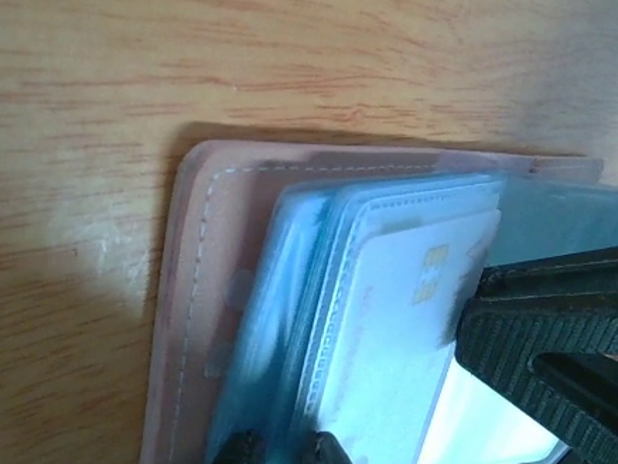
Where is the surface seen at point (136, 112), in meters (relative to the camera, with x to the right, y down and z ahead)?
(-0.020, -0.014, 0.064)

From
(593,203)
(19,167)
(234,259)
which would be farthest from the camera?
(593,203)

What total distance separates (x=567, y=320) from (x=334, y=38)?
70 millimetres

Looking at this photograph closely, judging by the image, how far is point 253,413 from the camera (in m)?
0.086

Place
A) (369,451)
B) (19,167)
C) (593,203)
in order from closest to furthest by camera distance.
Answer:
(19,167) → (369,451) → (593,203)

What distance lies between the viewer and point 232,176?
0.074 m

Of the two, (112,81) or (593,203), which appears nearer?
(112,81)

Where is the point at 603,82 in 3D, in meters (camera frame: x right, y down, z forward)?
(0.084, -0.042, 0.164)

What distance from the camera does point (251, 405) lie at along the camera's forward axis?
0.085m

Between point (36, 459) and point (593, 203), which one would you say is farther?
point (593, 203)

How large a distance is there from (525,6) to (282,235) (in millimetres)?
78

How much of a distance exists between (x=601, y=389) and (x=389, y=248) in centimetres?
6.9

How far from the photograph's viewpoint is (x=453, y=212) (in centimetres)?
10.6

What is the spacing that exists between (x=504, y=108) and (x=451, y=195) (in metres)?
0.036

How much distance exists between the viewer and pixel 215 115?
7.2 centimetres

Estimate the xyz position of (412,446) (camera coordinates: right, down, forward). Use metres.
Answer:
(0.025, 0.052, 0.133)

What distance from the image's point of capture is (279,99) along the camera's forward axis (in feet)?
0.259

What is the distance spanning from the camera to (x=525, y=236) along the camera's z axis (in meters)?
0.132

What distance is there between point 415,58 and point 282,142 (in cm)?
3.2

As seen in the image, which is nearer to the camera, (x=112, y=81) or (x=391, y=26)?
(x=112, y=81)

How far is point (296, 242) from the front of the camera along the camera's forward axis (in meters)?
0.079

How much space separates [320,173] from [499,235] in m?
0.059

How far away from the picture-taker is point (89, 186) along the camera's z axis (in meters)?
0.063
